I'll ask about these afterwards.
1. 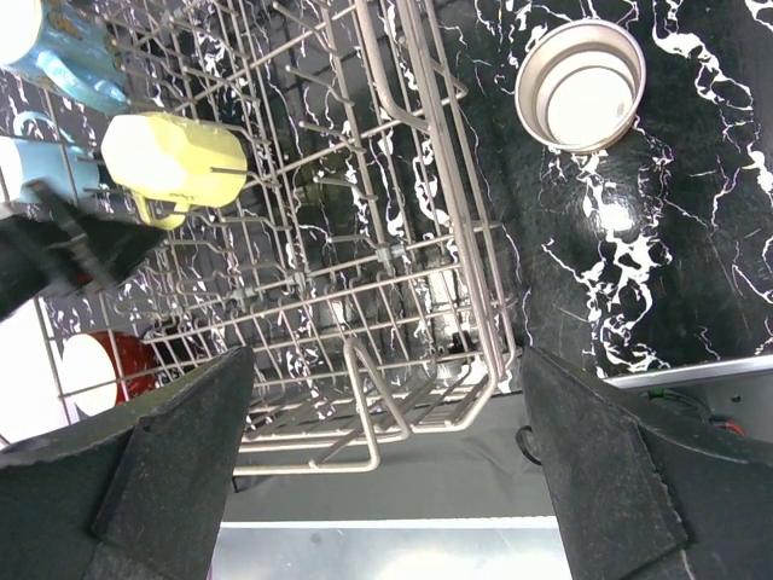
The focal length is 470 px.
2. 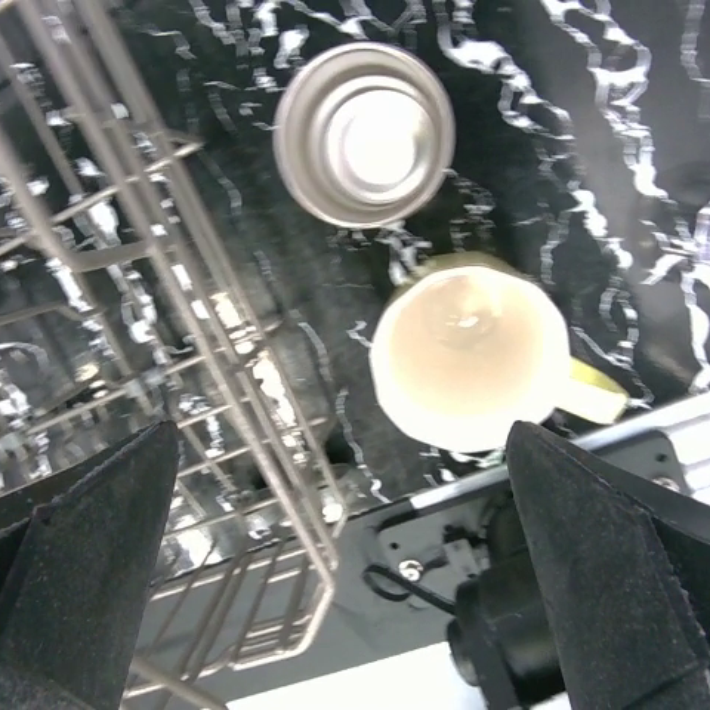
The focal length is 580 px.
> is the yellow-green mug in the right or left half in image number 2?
right
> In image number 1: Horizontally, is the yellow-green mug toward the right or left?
left
